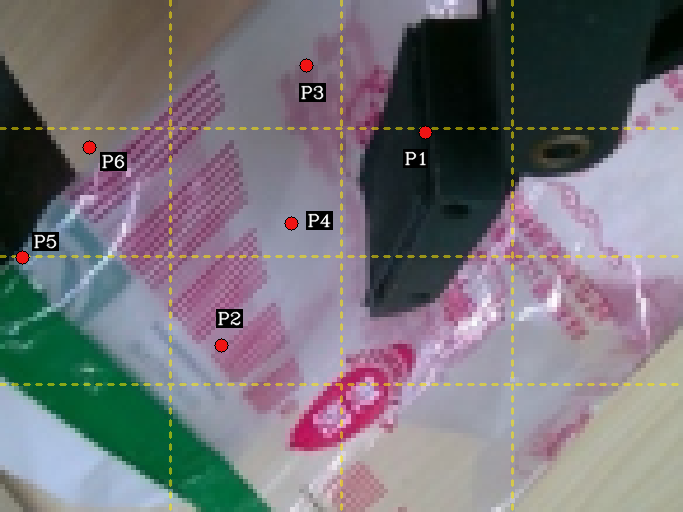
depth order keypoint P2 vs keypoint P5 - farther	keypoint P2
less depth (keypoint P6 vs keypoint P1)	keypoint P1
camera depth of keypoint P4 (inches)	4.1
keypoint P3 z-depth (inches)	4.0
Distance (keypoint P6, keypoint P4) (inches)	2.4
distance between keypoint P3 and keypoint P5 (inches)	2.0
